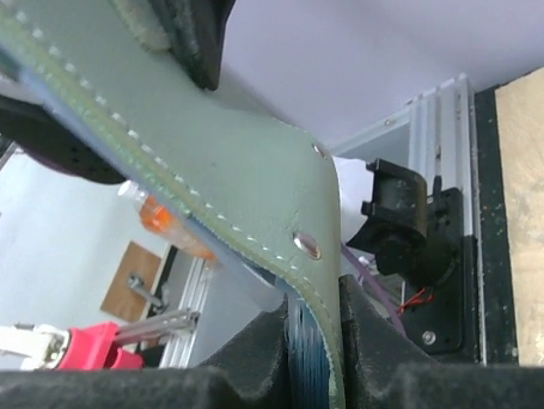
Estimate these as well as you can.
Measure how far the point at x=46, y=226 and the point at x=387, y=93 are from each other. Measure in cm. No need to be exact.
About 230 centimetres, straight-line.
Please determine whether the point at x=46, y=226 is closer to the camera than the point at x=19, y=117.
No.
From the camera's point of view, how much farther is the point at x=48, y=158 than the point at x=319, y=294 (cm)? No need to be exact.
It's 30 centimetres deeper.
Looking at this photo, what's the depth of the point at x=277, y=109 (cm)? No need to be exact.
77 centimetres from the camera.
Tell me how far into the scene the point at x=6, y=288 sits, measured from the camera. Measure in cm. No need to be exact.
Roughly 235 centimetres from the viewpoint.
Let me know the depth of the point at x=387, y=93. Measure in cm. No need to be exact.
Close to 70 centimetres.
